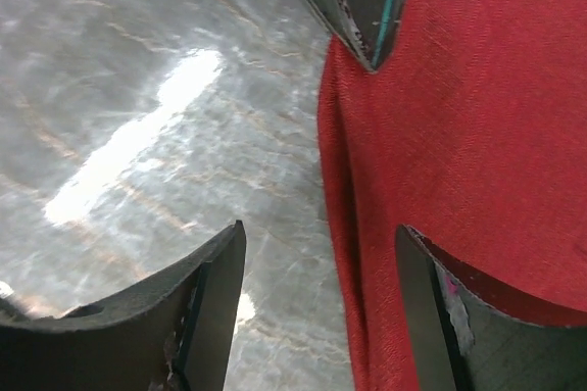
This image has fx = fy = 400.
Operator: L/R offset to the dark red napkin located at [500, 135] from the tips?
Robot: Just about 8.7 centimeters to the right.
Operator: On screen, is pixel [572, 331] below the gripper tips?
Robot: Yes.
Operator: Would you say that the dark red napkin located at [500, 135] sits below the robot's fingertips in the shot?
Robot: No.
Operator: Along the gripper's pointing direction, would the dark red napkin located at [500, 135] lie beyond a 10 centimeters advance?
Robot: No
